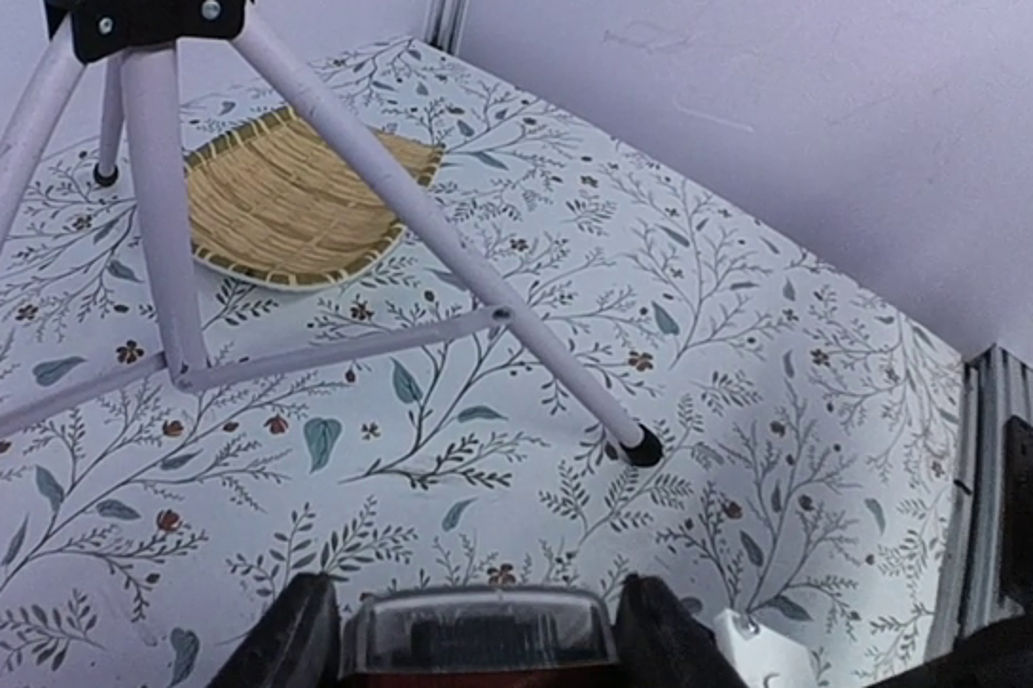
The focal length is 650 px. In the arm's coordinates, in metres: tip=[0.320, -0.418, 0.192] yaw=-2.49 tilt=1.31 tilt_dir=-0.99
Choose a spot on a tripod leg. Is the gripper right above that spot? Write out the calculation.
Tripod leg: at (262, 50)
Going straight down, the gripper lands at: (480, 607)
Offset right in the image ≈ -0.070 m
Offset up in the image ≈ 0.139 m
Image right, in the arm's axes = (cos(yaw), sin(yaw)) = (cos(-2.49), sin(-2.49)) = (-0.795, -0.606)
Image up, in the arm's axes = (-sin(yaw), cos(yaw)) = (0.606, -0.795)
Move = offset right * image right + offset up * image up = -0.070 * (-0.795, -0.606) + 0.139 * (0.606, -0.795) = (0.140, -0.068) m
New position = tip + move = (0.320, -0.418) + (0.140, -0.068) = (0.460, -0.486) m
Distance to move = sqrt(0.140^2 + (-0.068)^2) = 0.156 m
Lined up (within 0.02 m)? 0.156 >= 0.02, so no
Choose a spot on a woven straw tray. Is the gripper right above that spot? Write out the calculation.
Woven straw tray: at (283, 217)
Going straight down, the gripper lands at: (480, 607)
Offset right in the image ≈ -0.099 m
Offset up in the image ≈ 0.319 m
Image right, in the arm's axes = (cos(yaw), sin(yaw)) = (cos(-2.49), sin(-2.49)) = (-0.795, -0.606)
Image up, in the arm's axes = (-sin(yaw), cos(yaw)) = (0.606, -0.795)
Move = offset right * image right + offset up * image up = -0.099 * (-0.795, -0.606) + 0.319 * (0.606, -0.795) = (0.272, -0.194) m
New position = tip + move = (0.320, -0.418) + (0.272, -0.194) = (0.592, -0.612) m
Distance to move = sqrt(0.272^2 + (-0.194)^2) = 0.334 m
Lined up (within 0.02 m)? 0.334 >= 0.02, so no
